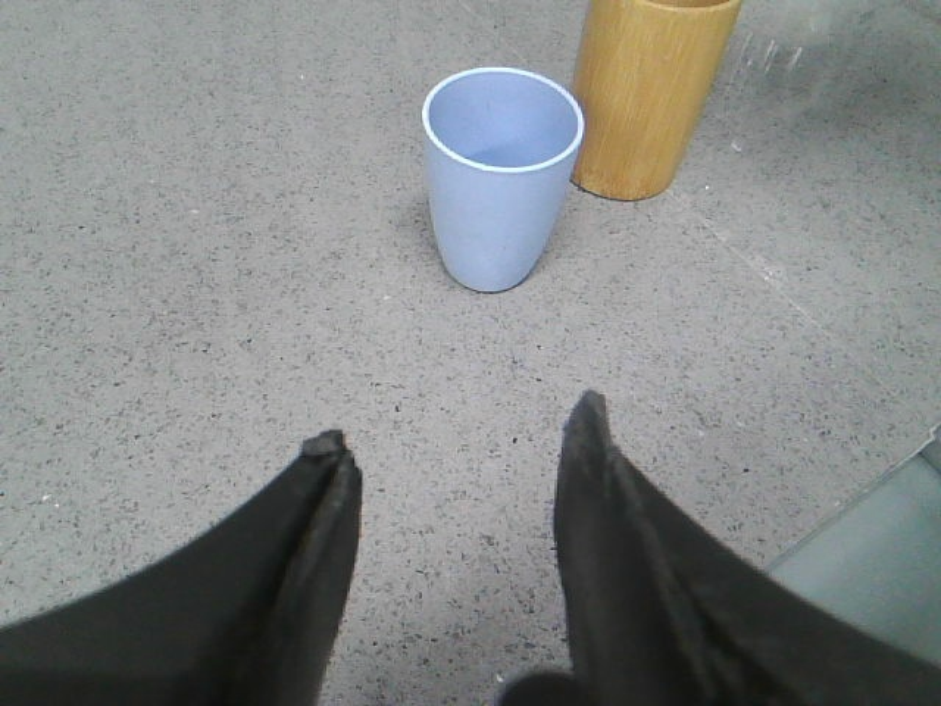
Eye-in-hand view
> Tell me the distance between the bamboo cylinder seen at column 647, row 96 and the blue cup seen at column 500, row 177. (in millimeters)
Approximately 133 mm.
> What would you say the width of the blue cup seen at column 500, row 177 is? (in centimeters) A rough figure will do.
Maybe 7 cm.
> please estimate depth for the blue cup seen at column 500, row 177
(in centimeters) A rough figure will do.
Roughly 33 cm.
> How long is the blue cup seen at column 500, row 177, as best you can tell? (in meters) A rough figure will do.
It's 0.12 m long.
